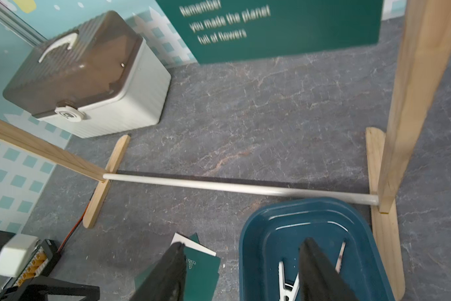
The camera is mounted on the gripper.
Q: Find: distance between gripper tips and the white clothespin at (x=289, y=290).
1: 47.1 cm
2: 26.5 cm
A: 2
